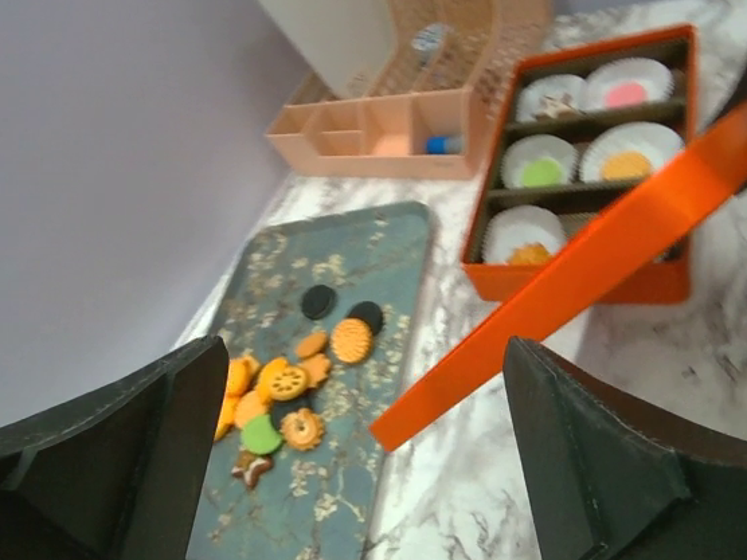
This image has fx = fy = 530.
Tell me whether the tray at (290, 535) is left or right of the orange box at (663, 282) in the image.
A: left
B: right
Answer: A
Using the orange box at (663, 282) as the origin, is the tray at (290, 535) up or down along the image's vertical axis?
A: up
B: down
Answer: B
